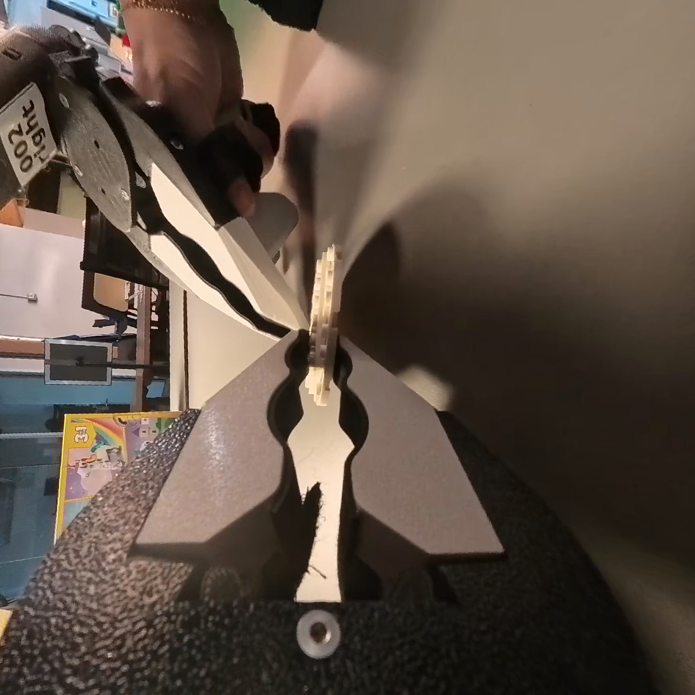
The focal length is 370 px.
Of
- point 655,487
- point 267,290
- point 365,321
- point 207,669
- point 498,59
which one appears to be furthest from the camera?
point 267,290

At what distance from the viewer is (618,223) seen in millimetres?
87

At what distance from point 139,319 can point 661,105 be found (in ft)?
8.946

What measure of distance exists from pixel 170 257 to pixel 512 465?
0.647ft

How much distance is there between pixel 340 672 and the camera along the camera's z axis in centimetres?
4.3

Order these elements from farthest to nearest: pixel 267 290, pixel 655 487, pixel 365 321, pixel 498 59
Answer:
1. pixel 267 290
2. pixel 365 321
3. pixel 498 59
4. pixel 655 487

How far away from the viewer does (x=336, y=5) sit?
0.205 meters

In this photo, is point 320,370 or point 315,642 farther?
point 320,370

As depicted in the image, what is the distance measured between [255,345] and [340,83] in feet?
0.537

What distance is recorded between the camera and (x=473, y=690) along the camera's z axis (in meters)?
0.043

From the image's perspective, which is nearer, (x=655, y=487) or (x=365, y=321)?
(x=655, y=487)

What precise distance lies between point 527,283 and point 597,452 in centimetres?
4.4

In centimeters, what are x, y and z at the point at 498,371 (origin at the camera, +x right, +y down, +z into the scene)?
(4.1, 0.8, 10.6)

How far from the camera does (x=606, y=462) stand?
8.3cm

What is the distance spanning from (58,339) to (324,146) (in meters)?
2.190

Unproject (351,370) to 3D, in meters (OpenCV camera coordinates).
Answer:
(0.000, 0.008, 0.114)

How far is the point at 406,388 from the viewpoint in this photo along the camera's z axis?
0.105 meters

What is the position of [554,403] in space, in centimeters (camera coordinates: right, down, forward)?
(4.9, 1.4, 9.3)

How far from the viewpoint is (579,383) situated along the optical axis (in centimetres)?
8.9

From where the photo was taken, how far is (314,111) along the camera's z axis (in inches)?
8.57

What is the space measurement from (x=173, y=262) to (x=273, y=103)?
14.9cm

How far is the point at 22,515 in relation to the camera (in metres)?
4.269

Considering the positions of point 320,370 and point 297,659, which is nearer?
point 297,659
